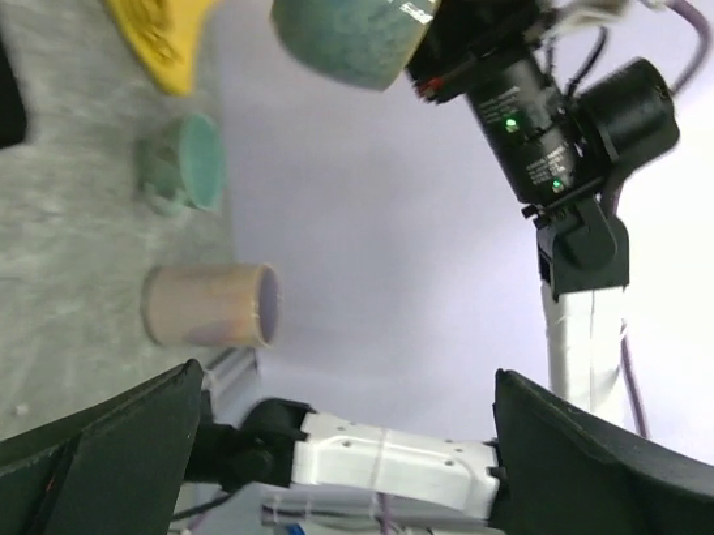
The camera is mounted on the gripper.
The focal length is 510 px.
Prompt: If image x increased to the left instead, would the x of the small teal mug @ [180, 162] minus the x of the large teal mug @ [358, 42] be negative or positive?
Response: Positive

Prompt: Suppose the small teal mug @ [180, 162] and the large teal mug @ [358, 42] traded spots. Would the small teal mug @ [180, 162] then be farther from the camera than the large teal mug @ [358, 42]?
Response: No

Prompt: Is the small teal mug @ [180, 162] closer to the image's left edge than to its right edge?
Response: Yes

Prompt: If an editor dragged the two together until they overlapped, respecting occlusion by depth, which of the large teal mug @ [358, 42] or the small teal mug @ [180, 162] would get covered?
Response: The small teal mug

